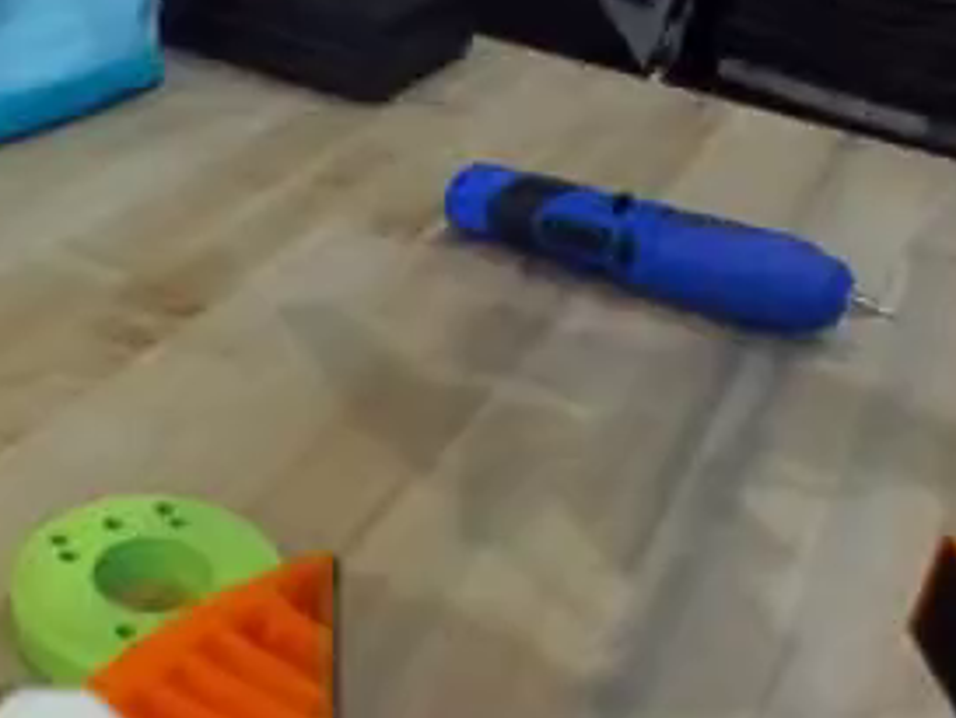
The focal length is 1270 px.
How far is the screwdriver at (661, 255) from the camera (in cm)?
65.9
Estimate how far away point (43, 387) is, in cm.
51.8
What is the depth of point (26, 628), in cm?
38.3
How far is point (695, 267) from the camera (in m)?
0.610
